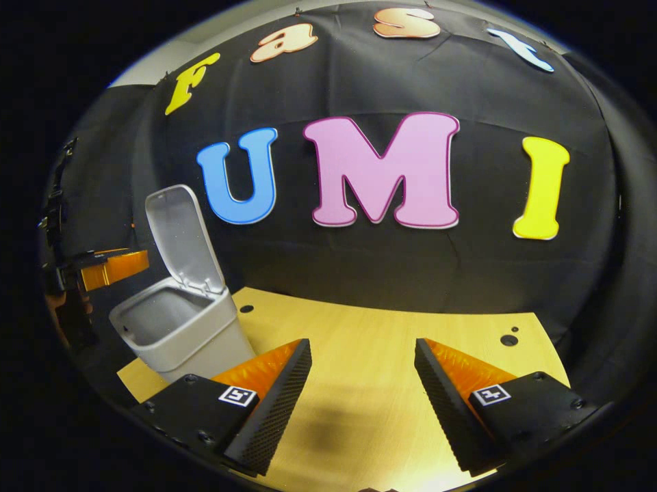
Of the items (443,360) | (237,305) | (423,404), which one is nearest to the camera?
(443,360)

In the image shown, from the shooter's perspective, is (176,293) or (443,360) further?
(176,293)

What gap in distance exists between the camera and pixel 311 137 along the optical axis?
0.478 m

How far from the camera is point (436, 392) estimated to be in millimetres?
77

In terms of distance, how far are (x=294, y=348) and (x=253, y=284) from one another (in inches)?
29.10

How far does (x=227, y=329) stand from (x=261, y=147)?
1.678 feet

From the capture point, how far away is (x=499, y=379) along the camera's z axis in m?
0.060

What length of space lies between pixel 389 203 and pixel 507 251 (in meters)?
0.349

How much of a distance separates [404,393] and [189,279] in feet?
1.678

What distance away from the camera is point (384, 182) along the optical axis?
46.8cm

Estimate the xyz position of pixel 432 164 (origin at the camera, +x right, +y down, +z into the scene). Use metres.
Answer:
(0.224, -0.209, 0.414)

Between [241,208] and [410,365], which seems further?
[241,208]

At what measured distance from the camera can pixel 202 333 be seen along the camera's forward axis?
0.805 feet

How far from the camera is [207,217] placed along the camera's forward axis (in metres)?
0.681

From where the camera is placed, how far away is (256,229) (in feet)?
2.193

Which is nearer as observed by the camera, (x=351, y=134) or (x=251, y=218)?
(x=351, y=134)

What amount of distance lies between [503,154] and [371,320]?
634 millimetres

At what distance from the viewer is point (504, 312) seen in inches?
19.92

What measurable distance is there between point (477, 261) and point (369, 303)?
1.176 ft

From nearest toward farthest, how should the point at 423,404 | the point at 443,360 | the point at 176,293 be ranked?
the point at 443,360 → the point at 423,404 → the point at 176,293

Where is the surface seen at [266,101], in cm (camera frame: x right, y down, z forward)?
(-18.9, -46.0, 47.2)

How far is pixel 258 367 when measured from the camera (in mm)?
101

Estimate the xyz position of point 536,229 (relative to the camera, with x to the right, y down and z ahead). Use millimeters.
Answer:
(526, -55, 370)
